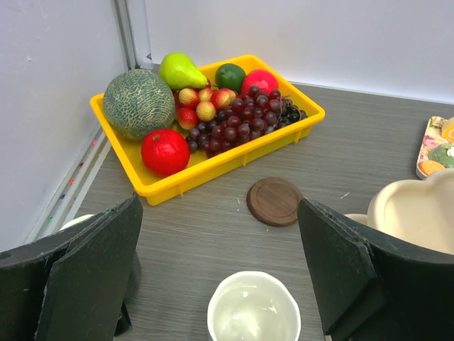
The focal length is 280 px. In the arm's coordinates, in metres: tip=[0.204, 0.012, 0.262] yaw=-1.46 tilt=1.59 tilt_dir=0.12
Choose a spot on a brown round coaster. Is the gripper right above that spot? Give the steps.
Brown round coaster: at (274, 198)
Going straight down, the gripper lands at: (211, 291)
Gap right in the image ~ 0.098 m
Gap up in the image ~ 0.175 m
Image right, in the arm's axes = (cos(yaw), sin(yaw)) = (cos(-1.46), sin(-1.46)) = (0.111, -0.994)
Image up, in the arm's axes = (-sin(yaw), cos(yaw)) = (0.994, 0.111)
Move = gap right * image right + gap up * image up = 0.098 * (0.111, -0.994) + 0.175 * (0.994, 0.111) = (0.185, -0.078) m
New position = tip + move = (0.204, 0.012) + (0.185, -0.078) = (0.389, -0.066) m
Distance to move = sqrt(0.185**2 + (-0.078)**2) = 0.201 m
Lined up (within 0.02 m)? 0.201 >= 0.02, so no
